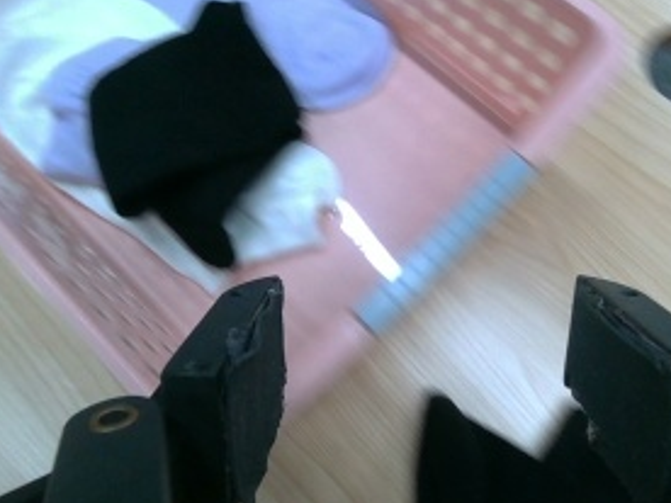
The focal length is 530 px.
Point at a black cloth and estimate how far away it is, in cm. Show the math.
Location: (193, 108)
Edge pixels: (112, 73), (271, 159)
Size in the image = √((271 - 112)² + (159 - 73)²) = 181 px
Actual size ≈ 8.9 cm
Distance from the camera = focal length · actual size / size in the image = 530 · 8.9 / 181 = 26.1 cm
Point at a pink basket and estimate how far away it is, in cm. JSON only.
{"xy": [504, 61], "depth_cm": 24.2}
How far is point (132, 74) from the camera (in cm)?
25.6
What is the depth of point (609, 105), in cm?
27.6
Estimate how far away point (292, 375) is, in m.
0.17
